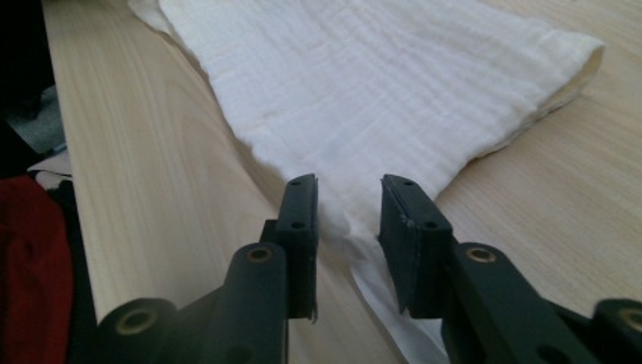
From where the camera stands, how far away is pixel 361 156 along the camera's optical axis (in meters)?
0.134

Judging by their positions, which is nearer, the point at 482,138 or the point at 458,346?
the point at 458,346

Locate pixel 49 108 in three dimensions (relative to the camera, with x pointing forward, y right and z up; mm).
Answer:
(1503, -1248, 343)

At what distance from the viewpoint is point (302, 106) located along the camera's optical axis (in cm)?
16.7

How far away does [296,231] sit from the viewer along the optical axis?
7.2cm

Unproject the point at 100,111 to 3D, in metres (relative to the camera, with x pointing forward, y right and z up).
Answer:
(0.210, -0.141, 0.046)

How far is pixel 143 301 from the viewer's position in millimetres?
60

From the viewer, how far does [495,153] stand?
0.133 m

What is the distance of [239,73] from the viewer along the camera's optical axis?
0.191 m

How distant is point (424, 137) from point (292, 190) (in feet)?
0.216

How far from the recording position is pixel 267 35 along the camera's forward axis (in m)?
0.203

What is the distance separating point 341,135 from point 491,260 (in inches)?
3.61

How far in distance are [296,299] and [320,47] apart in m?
0.152

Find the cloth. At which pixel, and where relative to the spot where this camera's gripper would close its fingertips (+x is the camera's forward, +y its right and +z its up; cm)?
[394,84], offset (4.8, 2.7, 5.6)

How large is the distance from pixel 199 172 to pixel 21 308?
0.151 meters

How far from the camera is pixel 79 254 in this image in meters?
0.226

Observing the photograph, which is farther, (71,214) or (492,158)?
(71,214)

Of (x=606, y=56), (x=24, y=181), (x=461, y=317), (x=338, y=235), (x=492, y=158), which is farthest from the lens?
(x=24, y=181)
